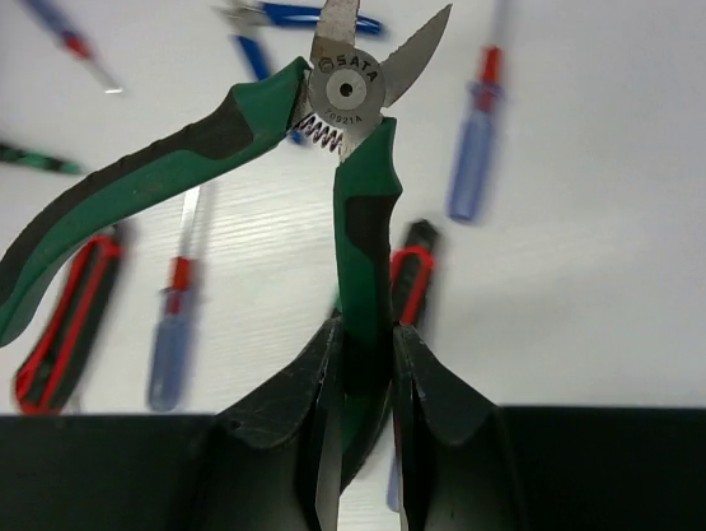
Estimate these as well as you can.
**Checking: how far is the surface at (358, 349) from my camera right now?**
It's about 5.3 inches away.

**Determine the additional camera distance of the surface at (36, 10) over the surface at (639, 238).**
The surface at (36, 10) is 4.5 inches farther back.

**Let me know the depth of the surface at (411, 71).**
About 4.6 inches.

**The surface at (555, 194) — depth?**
11.2 inches.

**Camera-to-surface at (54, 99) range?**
The depth is 14.9 inches.

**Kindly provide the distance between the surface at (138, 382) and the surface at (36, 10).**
Around 11.6 inches.

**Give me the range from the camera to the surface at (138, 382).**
About 13.7 inches from the camera.

